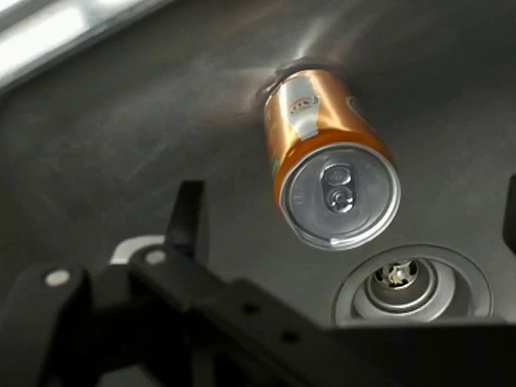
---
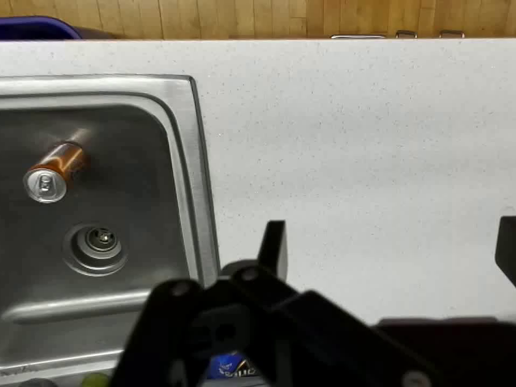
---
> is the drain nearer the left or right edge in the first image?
right
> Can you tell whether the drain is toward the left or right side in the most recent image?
left
